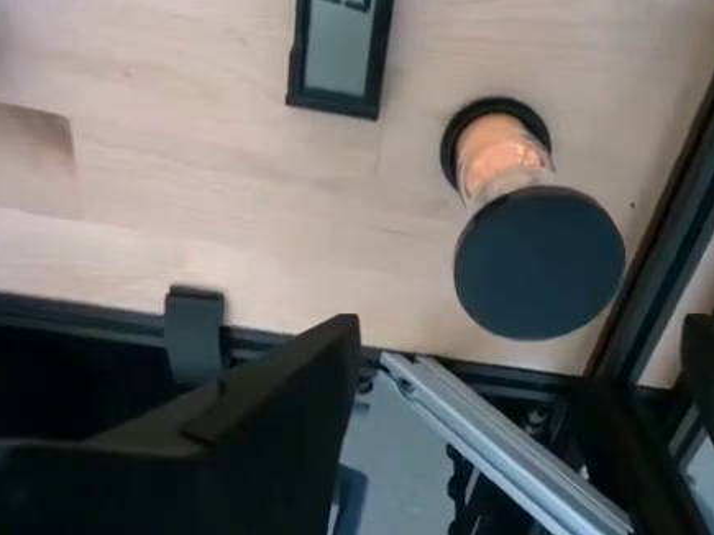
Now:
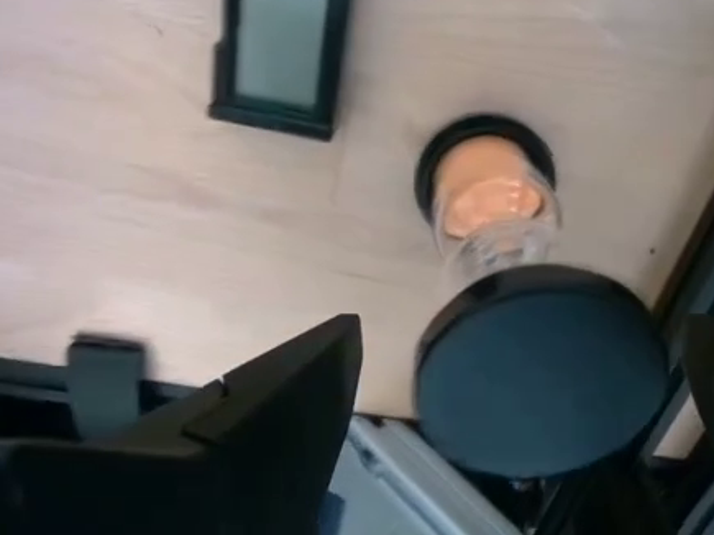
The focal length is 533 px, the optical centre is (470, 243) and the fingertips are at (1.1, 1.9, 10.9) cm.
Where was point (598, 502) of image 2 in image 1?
[605, 430]
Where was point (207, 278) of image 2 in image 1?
[277, 237]
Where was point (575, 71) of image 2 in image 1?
[563, 61]
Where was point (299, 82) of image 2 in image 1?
[352, 77]
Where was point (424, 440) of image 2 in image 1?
[454, 374]
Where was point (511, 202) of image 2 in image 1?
[516, 159]
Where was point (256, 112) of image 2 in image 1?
[321, 99]
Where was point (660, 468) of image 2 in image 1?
[649, 396]
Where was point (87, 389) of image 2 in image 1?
[179, 335]
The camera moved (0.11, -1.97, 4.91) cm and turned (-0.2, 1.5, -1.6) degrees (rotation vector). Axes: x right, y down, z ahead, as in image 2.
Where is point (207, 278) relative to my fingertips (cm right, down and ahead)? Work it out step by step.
In image 1: (277, 237)
Lens distortion: small
With the camera's turn undone = (277, 237) rotated by (0.2, -1.5, 1.6) degrees = (261, 229)
Shift in x = 261 − 207 = 54 px
Pixels from centre = 261 − 470 = -209 px
Depth = (focal length × move right − pixels from centre × move ahead) / shift = (533 × 0.11 − (-209) × 4.91) / 54 = (58.63 − (-1026.19)) / 54 = 1084.82 / 54 = 20.1 cm
Right of the camera = (x − centre x) × depth / focal length = (207 − 470) × 20.1 / 533 = -9.9 cm
Down from the camera = (y − centre y) × depth / focal length = (278 − 243) × 20.1 / 533 = 1.3 cm
From the fingertips = (right, down, depth) − fingertips = (-9.9, 1.3, 20.1) − (1.1, 1.9, 10.9) = (-11.0, -0.6, 9.2) cm
Between the fingers? no
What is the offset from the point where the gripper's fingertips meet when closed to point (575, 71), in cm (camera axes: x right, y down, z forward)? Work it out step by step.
In image 1: (563, 61)
Lens distortion: small
With the camera's turn undone = (563, 61) rotated by (0.2, -1.5, 1.6) degrees = (554, 62)
Shift in x = 554 − 575 = -21 px
Pixels from centre = 554 − 470 = 84 px
Depth = (focal length × move right − pixels from centre × move ahead) / shift = (533 × 0.11 − 84 × 4.91) / (-21) = (58.63 − 412.44) / (-21) = -353.81 / (-21) = 16.8 cm
Right of the camera = (x − centre x) × depth / focal length = (575 − 470) × 16.8 / 533 = 3.3 cm
Down from the camera = (y − centre y) × depth / focal length = (71 − 243) × 16.8 / 533 = -5.4 cm
From the fingertips = (right, down, depth) − fingertips = (3.3, -5.4, 16.8) − (1.1, 1.9, 10.9) = (2.2, -7.3, 5.9) cm
Between the fingers? no
